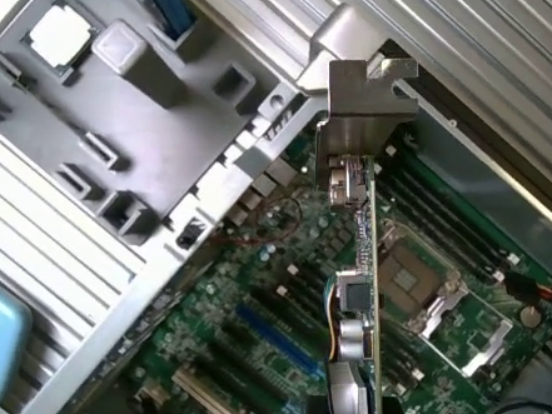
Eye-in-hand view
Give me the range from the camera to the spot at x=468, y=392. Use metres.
~0.438 meters
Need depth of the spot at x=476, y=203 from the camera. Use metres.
~0.429 meters
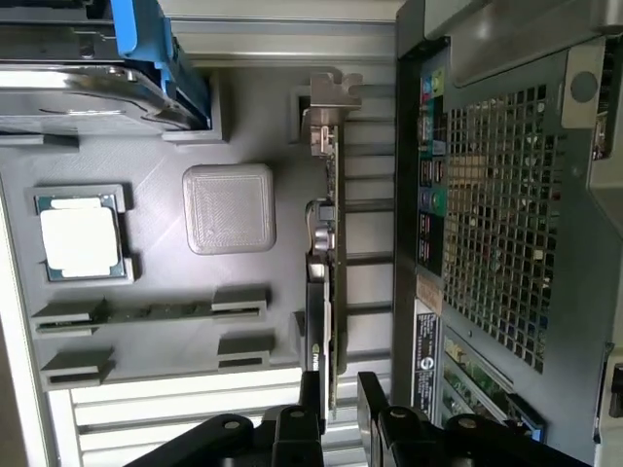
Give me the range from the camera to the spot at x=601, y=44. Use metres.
~0.115 meters
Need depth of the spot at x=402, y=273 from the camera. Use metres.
~0.269 meters
